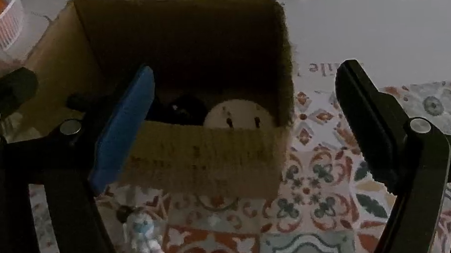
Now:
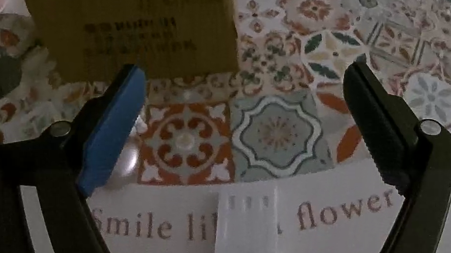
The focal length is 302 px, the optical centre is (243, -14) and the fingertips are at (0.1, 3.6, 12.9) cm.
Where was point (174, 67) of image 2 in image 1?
[200, 188]
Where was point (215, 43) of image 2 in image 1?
[254, 183]
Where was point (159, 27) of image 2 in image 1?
[185, 169]
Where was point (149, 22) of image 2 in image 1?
[173, 165]
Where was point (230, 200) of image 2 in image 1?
out of view
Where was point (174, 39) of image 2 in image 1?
[204, 177]
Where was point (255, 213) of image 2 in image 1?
out of view
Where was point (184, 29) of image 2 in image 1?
[217, 173]
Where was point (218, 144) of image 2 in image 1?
out of view
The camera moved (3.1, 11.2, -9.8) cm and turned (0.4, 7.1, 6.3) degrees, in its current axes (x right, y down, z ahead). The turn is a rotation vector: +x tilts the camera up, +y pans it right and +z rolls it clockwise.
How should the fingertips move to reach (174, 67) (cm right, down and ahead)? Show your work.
Same point in image 1: (200, 188)
Lens distortion: too large to triangulate
Depth by eye ≈ 33.2 cm
Right of the camera ≈ -7.9 cm
Down from the camera ≈ 9.3 cm
Offset = (right, down, depth) − fingertips = (-7.9, 9.3, 33.2) − (0.1, 3.6, 12.9) = (-8.0, 5.7, 20.3) cm
Between the fingers? no
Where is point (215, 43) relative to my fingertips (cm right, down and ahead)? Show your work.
Same point in image 1: (254, 183)
Lens distortion: too large to triangulate
Depth by eye ≈ 31.8 cm
Right of the camera ≈ -3.0 cm
Down from the camera ≈ 6.2 cm
Offset = (right, down, depth) − fingertips = (-3.0, 6.2, 31.8) − (0.1, 3.6, 12.9) = (-3.1, 2.6, 18.9) cm
Between the fingers? no
